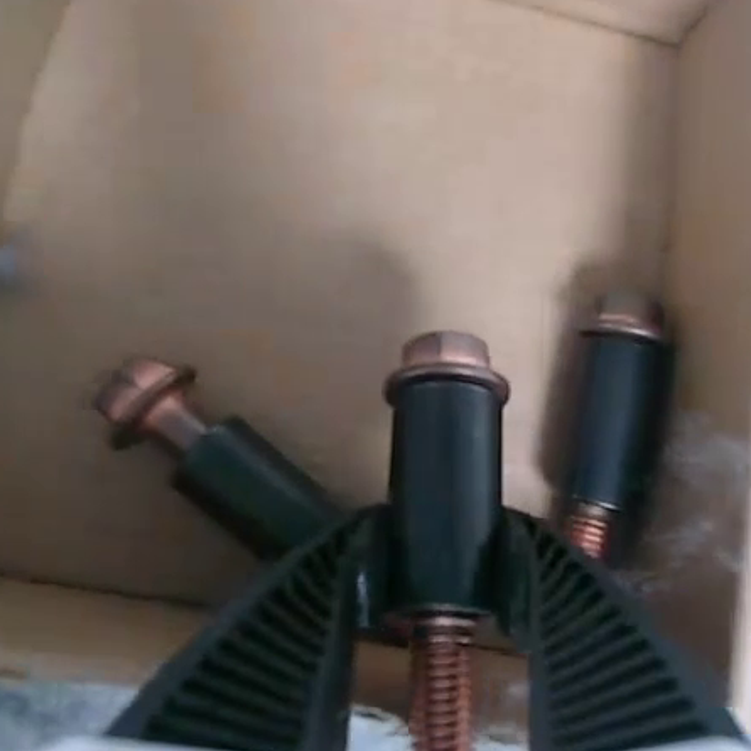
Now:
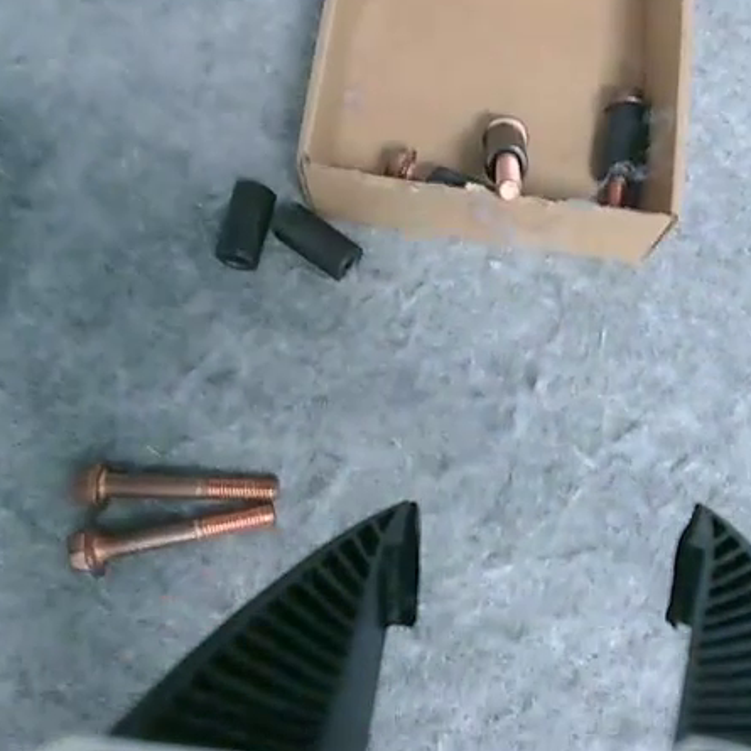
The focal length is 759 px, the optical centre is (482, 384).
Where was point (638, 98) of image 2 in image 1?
[655, 329]
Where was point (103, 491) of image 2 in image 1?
out of view
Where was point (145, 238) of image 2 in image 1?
out of view
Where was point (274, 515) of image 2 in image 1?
out of view
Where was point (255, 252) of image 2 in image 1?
out of view
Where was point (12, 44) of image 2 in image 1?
out of view
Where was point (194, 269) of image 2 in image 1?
out of view
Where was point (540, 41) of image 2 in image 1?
[458, 155]
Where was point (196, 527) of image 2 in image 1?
out of view
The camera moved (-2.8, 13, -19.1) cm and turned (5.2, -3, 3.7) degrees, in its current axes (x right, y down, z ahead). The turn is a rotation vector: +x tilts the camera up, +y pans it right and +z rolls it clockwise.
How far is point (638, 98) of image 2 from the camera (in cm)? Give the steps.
Same point in image 1: (655, 329)
Lens distortion: small
Without the rotation = (655, 329) rotated by (-5.2, 3, -3.7) degrees = (695, 385)
Shift in y = 385 - 98 = 287 px
Pixels from centre = 385 - 384 = 1 px
Depth = (focal length * move down - pixels from centre * move ahead) / shift = (759 * 13 - 1 * (-19.1)) / 287 = (9867 - (-19.1)) / 287 = 9886.1 / 287 = 34.4 cm
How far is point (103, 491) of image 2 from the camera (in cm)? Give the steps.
Same point in image 1: out of view, so can't triangulate
Estimated depth ~ 29.4 cm
